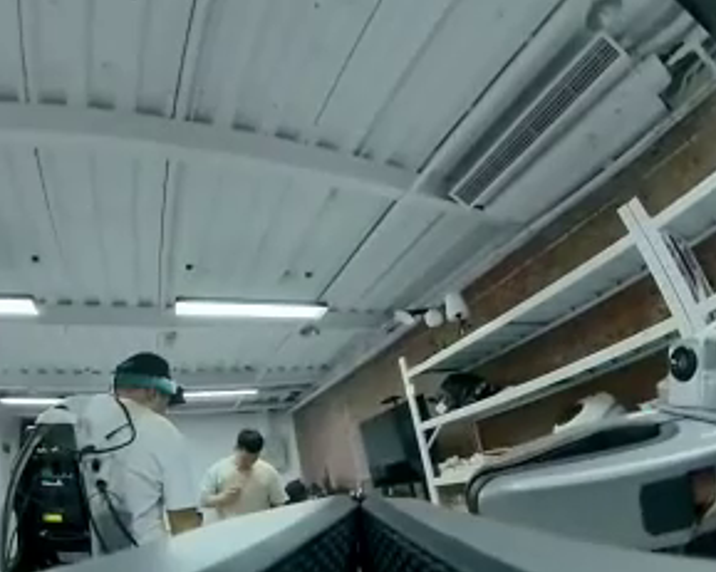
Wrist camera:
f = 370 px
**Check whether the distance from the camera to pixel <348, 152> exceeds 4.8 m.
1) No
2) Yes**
1

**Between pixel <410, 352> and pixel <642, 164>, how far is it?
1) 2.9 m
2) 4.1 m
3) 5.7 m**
1

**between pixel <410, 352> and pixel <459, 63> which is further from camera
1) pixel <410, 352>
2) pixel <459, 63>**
1

